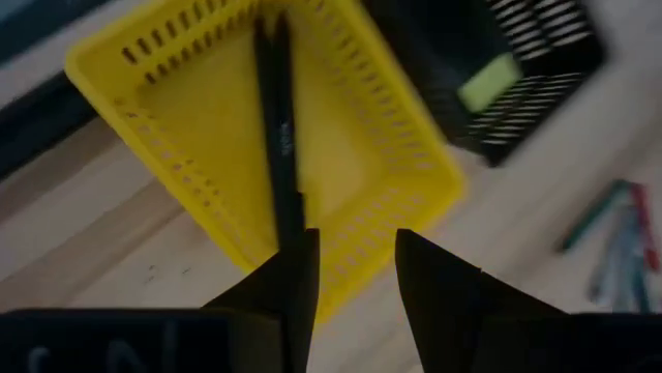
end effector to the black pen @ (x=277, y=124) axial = 92 mm
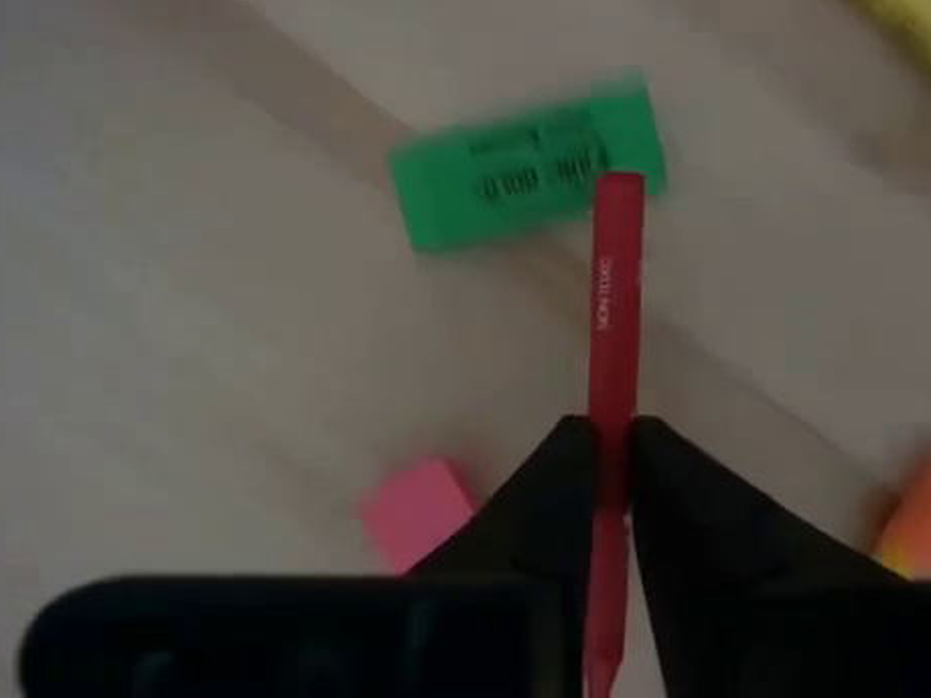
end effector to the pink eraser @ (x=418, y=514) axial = 6 mm
